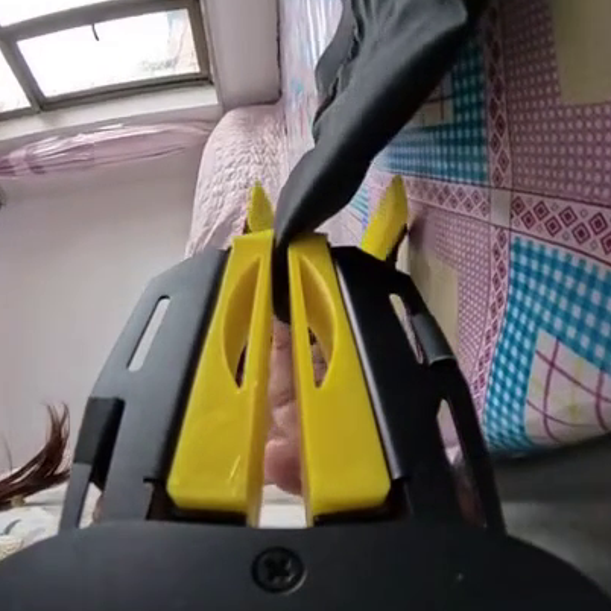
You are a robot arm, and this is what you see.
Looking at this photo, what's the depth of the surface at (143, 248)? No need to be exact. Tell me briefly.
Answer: The surface at (143, 248) sits about 10ft away.
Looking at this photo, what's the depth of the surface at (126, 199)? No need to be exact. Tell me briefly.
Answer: The surface at (126, 199) sits about 10ft away.
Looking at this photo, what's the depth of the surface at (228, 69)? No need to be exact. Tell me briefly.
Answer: The surface at (228, 69) sits about 8ft away.
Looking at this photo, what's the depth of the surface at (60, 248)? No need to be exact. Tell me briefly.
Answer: The surface at (60, 248) sits about 10ft away.
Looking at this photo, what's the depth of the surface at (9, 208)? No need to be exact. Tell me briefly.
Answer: The surface at (9, 208) sits about 10ft away.
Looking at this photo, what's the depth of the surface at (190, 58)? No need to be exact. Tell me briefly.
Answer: The surface at (190, 58) sits about 8ft away.
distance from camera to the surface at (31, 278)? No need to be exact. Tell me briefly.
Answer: The depth is 9ft.
